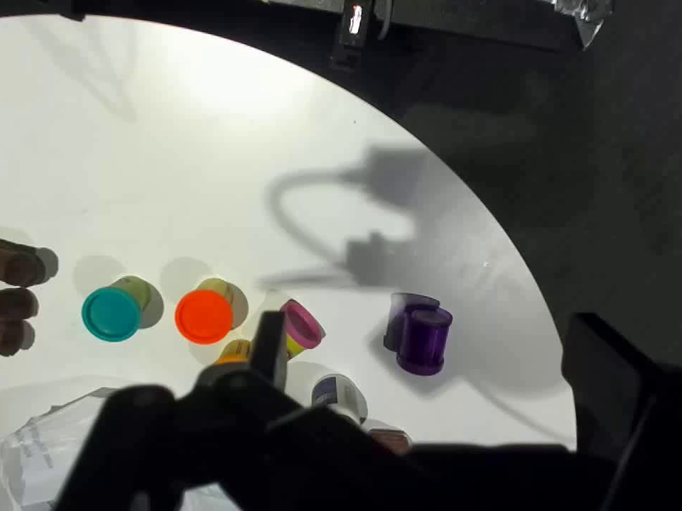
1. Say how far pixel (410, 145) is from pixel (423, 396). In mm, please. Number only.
261
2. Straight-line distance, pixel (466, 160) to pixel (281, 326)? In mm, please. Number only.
1159
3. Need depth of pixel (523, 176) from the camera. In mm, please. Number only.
1248
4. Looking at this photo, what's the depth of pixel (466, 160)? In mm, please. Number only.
1234
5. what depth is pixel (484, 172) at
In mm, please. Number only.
1243
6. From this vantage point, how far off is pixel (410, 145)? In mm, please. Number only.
473
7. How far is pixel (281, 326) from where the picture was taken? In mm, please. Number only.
145
